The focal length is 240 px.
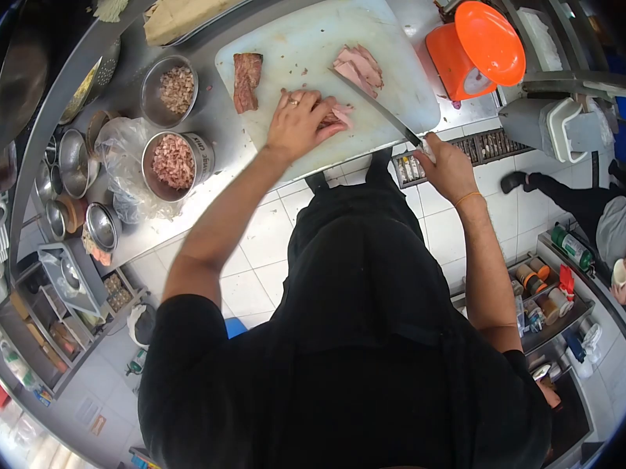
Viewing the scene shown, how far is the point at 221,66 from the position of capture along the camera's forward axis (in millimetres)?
392

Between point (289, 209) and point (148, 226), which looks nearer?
point (148, 226)

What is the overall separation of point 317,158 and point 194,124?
1.035 feet

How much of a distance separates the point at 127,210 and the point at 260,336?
546 mm

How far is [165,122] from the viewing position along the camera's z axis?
1.613ft

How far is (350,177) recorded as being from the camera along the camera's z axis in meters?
1.352

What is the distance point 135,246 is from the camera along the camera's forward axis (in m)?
0.653

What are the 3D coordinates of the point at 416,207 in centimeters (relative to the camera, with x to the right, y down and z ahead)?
(63.7, -16.8, 137.1)

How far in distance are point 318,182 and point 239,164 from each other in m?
0.878

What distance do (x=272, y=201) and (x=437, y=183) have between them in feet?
3.853

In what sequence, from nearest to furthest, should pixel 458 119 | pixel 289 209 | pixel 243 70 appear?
pixel 243 70 → pixel 458 119 → pixel 289 209

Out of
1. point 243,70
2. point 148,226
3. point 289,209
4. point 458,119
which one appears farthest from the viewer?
point 289,209

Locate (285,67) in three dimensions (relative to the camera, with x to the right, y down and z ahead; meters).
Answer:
(-0.050, -0.335, 0.393)

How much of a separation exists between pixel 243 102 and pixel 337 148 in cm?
21.0

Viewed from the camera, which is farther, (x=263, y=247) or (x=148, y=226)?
(x=263, y=247)

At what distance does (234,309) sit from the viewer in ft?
6.092

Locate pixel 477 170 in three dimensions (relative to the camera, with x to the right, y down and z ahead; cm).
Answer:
(107.9, -41.5, 126.4)

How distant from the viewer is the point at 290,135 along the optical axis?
1.306ft

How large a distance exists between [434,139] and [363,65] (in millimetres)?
192

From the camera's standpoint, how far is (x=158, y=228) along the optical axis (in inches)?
24.37

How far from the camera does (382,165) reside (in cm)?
118.4

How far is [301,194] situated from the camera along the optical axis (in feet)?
4.599

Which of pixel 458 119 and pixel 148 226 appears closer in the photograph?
pixel 458 119
